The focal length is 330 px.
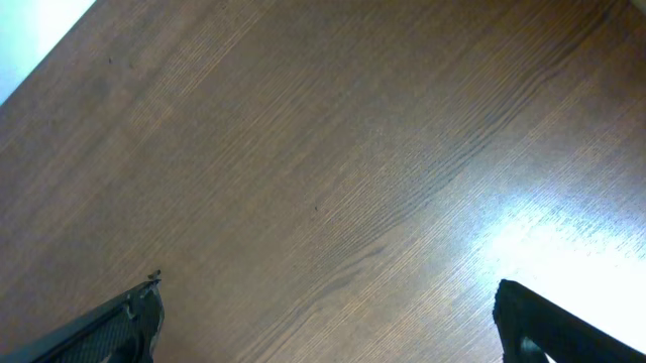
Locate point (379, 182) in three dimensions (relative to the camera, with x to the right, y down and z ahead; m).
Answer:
(0.065, 0.002, 0.362)

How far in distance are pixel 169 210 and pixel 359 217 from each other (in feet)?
0.71

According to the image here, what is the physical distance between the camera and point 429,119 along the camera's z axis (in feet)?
1.17

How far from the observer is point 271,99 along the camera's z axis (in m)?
0.36

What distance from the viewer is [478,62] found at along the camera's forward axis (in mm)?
353

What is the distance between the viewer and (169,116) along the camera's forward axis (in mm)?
368

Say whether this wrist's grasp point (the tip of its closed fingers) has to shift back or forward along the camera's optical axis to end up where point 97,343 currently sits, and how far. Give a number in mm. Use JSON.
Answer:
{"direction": "back", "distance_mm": 26}

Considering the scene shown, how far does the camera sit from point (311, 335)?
0.37 metres

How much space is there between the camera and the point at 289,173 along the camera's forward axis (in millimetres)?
366

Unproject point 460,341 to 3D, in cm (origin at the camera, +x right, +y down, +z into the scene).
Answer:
(15.9, 18.2, 36.7)

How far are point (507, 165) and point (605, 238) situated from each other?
0.13 m

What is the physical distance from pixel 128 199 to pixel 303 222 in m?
0.20

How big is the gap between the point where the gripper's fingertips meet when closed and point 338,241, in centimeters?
27.5

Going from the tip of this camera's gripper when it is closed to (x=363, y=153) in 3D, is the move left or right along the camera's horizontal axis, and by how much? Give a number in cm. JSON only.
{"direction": "right", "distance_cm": 4.8}

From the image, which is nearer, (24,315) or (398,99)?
(398,99)

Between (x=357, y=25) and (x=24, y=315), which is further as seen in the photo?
(x=24, y=315)

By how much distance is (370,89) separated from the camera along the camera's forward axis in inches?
14.11

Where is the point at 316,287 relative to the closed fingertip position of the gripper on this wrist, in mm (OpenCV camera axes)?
(-4, 87, 275)

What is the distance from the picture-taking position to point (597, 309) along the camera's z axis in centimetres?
36.0

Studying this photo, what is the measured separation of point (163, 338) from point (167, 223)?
13.6 centimetres

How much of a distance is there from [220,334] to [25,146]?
0.31 meters

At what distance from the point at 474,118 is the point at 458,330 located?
9.34 inches

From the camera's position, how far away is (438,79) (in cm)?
35.5

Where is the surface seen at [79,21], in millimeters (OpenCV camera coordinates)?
(-272, -180, 366)
